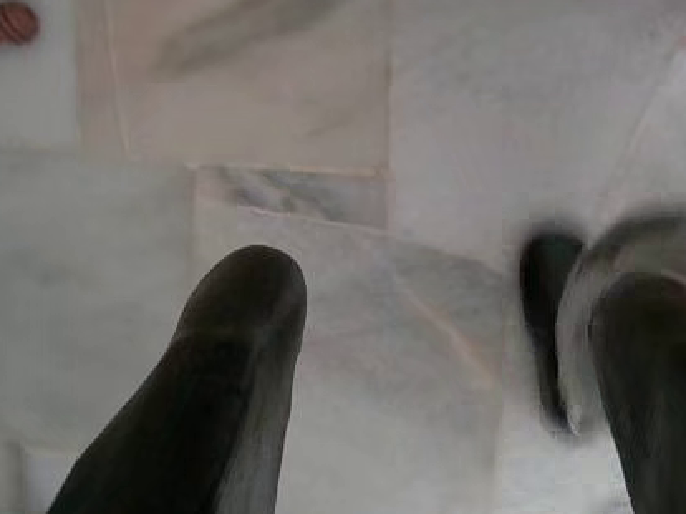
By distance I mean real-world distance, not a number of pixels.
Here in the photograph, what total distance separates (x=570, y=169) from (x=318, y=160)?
23.9 cm

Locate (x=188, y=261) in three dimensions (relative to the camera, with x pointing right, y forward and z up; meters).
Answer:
(-0.157, 0.701, -0.005)

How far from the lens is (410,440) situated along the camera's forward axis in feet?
2.180

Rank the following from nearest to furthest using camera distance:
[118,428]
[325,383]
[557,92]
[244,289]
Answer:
1. [118,428]
2. [244,289]
3. [557,92]
4. [325,383]

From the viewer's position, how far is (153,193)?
2.301 ft

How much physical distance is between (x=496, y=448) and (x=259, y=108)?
0.406 m

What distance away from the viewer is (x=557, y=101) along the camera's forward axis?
0.604 m

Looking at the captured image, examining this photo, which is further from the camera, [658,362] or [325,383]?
[325,383]

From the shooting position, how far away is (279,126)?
66.3 cm

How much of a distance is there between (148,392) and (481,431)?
0.622m

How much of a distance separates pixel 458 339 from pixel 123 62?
0.430 m

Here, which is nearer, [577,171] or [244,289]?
[244,289]

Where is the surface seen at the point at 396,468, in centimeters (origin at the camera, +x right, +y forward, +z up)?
(5.4, 67.0, -21.3)

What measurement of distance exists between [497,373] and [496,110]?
0.251m

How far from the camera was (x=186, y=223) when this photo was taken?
0.696 m

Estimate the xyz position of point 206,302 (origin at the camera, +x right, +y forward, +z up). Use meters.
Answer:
(-0.017, 0.087, -0.006)

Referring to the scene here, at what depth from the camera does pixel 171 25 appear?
67.4 cm

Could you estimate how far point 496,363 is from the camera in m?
0.640

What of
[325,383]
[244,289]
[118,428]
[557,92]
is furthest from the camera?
[325,383]

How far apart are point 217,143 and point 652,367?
0.632 metres

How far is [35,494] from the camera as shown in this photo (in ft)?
2.703

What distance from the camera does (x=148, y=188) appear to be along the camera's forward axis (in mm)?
702

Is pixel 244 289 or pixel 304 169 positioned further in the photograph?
pixel 304 169
